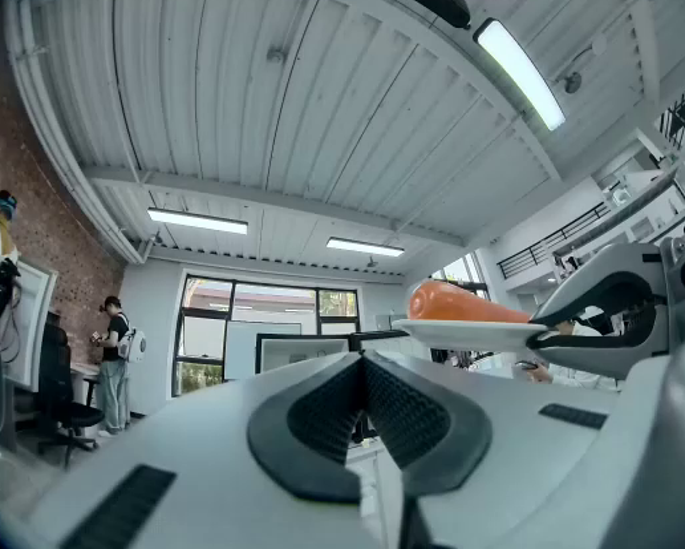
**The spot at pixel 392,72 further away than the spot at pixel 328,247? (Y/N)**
N

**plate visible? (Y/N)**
Y

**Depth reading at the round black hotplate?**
No round black hotplate in view, so I can't say.

